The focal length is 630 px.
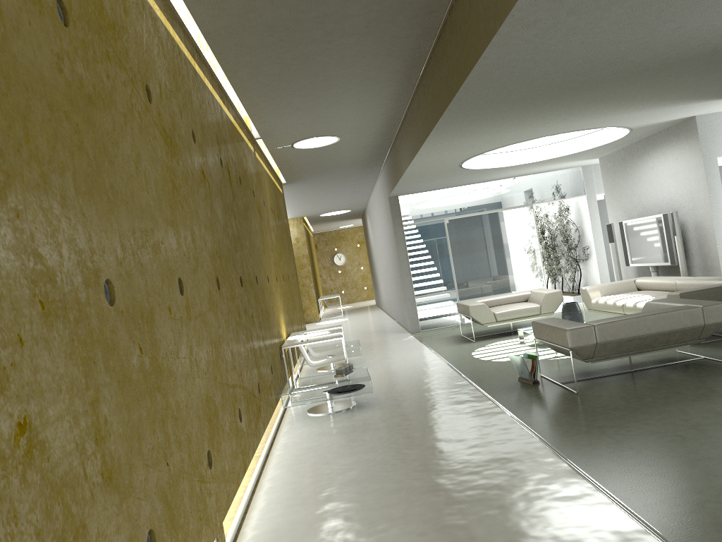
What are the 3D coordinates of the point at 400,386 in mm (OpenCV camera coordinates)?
(446, 1315, 7132)

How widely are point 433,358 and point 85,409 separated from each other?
717cm

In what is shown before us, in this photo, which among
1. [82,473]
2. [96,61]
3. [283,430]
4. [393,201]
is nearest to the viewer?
[82,473]

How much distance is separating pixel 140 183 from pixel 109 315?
84 cm

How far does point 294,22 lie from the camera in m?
4.70

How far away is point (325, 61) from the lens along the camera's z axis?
224 inches

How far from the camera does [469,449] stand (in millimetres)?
4431

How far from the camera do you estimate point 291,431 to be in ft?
19.2

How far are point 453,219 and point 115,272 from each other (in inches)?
410

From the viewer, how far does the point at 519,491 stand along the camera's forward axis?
3.54 meters

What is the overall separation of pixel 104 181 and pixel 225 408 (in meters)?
1.85

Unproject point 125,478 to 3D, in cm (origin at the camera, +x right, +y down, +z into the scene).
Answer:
(-78, 69, 208)

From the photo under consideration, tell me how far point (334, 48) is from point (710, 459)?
4.14 m

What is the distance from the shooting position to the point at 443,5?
4.85 m

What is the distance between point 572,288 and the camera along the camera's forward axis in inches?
552

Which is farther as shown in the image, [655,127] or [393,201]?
[393,201]

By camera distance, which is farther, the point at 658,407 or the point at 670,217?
the point at 670,217

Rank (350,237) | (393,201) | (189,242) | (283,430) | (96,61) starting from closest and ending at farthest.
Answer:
(96,61) → (189,242) → (283,430) → (393,201) → (350,237)

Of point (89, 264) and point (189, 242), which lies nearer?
point (89, 264)

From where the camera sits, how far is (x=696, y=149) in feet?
28.1

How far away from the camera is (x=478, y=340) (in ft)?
31.9

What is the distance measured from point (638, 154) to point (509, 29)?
23.7 feet

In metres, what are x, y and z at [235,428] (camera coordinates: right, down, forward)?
(-0.80, 1.01, 3.99)
